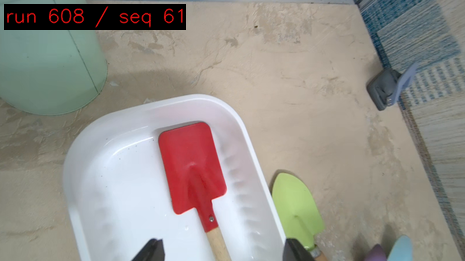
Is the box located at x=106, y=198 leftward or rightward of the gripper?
left
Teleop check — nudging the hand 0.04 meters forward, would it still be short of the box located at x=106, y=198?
Yes
